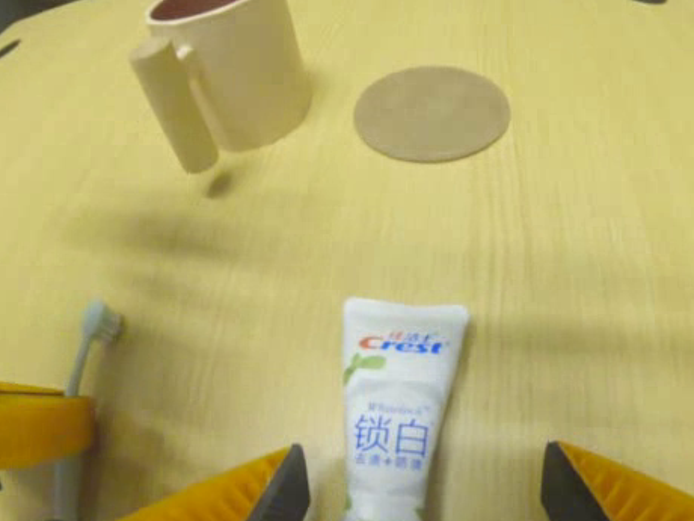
The camera's distance to the spot at pixel (207,396) is greater than its distance to the toothpaste @ (391,456) by 2 in.
Seen from the camera, the spot at pixel (497,476) lies at a depth of 6 in.
Straight-line distance, the spot at pixel (436,251) to the toothpaste @ (391,456): 4 in.
Along the camera's viewing axis, the spot at pixel (593,331) is 7 in out.
The distance from the camera to the spot at pixel (254,280) is 9 in.
The camera sees the spot at pixel (620,222) at a depth of 8 in.
